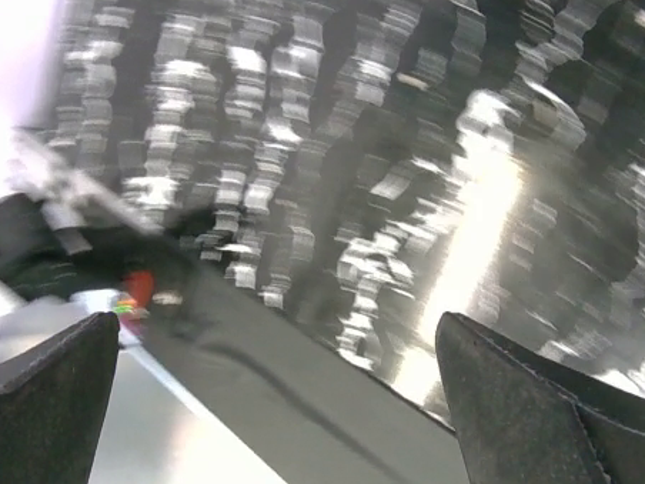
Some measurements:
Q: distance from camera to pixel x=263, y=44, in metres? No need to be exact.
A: Approximately 0.46 metres.
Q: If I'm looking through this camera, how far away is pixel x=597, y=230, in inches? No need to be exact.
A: Approximately 13 inches.
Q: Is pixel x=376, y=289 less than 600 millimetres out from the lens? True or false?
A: True.
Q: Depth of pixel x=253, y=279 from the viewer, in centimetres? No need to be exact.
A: Approximately 47 centimetres.
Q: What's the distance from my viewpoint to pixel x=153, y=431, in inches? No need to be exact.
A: Approximately 21 inches.
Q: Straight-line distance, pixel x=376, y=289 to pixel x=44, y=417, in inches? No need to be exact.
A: Approximately 12 inches.
